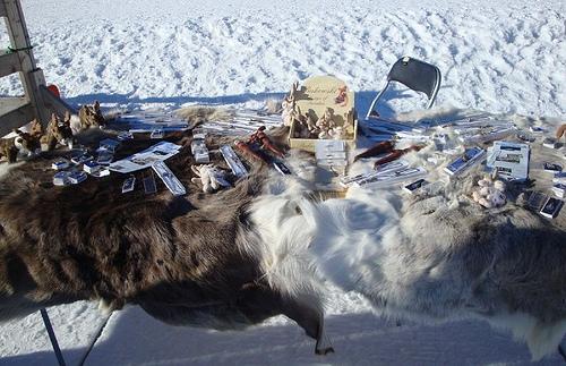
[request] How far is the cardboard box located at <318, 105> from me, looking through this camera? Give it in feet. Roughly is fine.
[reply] approximately 7 ft
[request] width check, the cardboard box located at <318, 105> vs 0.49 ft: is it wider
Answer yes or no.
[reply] yes
